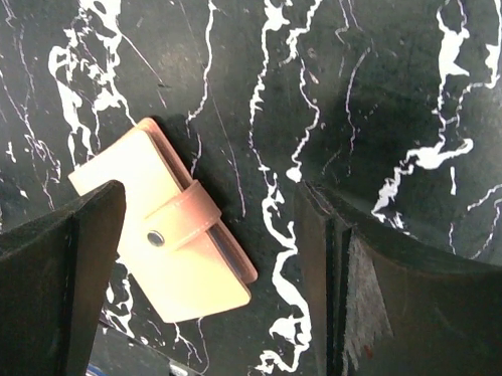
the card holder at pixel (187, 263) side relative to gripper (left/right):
Left.
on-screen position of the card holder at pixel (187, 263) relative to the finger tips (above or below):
Below.
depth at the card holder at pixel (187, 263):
206 millimeters.
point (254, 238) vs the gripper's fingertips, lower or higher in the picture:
Lower.
